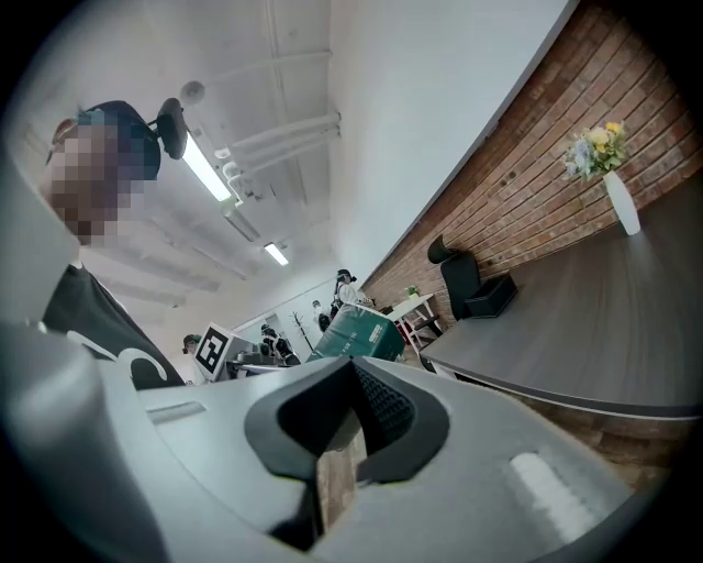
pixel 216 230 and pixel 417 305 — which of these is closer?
pixel 417 305

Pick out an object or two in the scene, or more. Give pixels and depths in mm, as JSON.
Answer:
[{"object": "container", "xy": [491, 296], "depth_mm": 509}]

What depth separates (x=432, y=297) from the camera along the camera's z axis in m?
1.773

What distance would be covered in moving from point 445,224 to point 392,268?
123.7cm

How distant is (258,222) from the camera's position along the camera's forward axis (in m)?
2.205

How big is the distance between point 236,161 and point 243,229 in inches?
45.53

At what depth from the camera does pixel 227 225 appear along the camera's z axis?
2.512 meters

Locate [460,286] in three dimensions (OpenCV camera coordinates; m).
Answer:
(0.782, 0.049, 1.093)

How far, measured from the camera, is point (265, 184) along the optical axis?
1.851 meters

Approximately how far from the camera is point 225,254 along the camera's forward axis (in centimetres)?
317.6

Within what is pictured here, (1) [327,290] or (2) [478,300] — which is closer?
(2) [478,300]

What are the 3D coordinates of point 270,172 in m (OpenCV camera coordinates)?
(-1.108, -1.441, 1.872)

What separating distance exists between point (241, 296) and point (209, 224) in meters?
2.772

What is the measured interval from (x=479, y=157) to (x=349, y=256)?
3.216m

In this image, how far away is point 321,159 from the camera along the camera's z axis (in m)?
2.053

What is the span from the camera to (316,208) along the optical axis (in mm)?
3055

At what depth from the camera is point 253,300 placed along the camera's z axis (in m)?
4.462
